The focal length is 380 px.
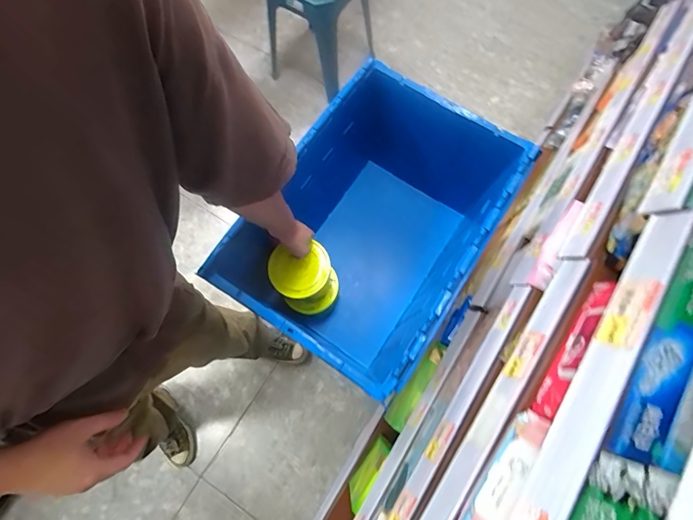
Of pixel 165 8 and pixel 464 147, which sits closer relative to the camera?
pixel 165 8

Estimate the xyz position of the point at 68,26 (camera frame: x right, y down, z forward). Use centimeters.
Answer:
(-16.0, -13.4, 22.0)

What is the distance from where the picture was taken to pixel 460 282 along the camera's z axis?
72.3 cm

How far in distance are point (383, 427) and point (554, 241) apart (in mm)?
855

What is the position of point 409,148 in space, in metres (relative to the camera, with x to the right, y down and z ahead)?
(0.156, -0.275, 0.947)

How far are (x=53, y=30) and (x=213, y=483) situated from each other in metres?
1.552

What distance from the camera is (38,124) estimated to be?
0.760 ft

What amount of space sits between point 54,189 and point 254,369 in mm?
1363

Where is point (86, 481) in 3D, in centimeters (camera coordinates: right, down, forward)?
(-30.7, 26.2, 45.3)

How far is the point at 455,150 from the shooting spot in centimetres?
89.0

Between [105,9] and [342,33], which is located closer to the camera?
[105,9]

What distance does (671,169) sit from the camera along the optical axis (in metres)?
0.445

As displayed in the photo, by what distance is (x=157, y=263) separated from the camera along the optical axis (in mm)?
420

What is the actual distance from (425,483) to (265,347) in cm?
92.4

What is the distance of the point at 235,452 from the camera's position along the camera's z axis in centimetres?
142.9

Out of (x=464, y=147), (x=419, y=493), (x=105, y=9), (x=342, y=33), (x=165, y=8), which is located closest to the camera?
(x=105, y=9)

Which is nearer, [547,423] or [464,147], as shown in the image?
[547,423]

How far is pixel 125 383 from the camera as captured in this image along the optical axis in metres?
0.556

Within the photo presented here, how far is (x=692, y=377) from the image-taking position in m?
0.279

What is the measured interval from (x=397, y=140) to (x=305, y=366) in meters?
0.946

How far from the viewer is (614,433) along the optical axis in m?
0.310

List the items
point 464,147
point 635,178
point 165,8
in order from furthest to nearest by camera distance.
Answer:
point 464,147, point 635,178, point 165,8

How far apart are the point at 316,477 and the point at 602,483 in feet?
4.227
